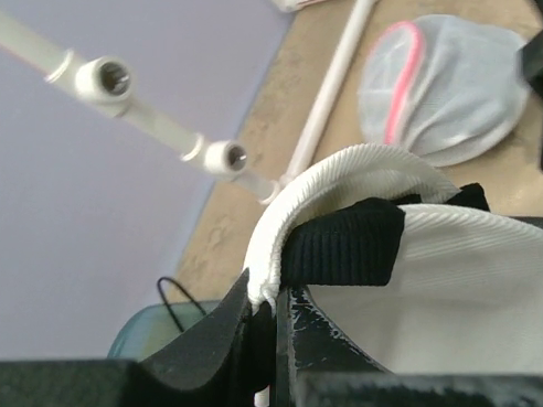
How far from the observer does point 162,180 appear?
2.386 ft

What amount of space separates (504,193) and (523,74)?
319 millimetres

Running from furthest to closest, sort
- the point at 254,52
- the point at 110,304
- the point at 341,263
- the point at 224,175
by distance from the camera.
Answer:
1. the point at 254,52
2. the point at 110,304
3. the point at 224,175
4. the point at 341,263

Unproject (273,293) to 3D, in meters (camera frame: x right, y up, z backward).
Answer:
(0.001, -0.022, -0.118)

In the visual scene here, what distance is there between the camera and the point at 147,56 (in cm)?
68.7

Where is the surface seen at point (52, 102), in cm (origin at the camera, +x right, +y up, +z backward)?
(-27.8, 12.9, -61.5)

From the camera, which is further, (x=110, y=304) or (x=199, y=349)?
(x=110, y=304)

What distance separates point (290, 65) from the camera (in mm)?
758

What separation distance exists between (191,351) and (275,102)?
0.684 m

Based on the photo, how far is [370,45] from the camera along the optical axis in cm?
65.0

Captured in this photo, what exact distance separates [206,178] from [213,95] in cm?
13.4

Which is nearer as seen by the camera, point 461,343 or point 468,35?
point 461,343

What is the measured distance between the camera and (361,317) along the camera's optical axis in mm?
169

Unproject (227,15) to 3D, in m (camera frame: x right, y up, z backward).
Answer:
(-0.069, 0.302, -0.763)

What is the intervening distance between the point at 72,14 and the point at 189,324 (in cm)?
42.0

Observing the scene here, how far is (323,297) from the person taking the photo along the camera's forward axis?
0.509ft

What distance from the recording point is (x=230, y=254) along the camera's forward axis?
0.664 meters

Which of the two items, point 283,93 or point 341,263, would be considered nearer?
point 341,263

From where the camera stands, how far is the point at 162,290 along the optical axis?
0.684 meters

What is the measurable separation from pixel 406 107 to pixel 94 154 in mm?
432

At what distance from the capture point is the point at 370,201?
0.141 meters

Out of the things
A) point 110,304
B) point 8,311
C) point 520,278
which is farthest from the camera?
point 110,304

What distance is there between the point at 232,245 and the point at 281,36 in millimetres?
400
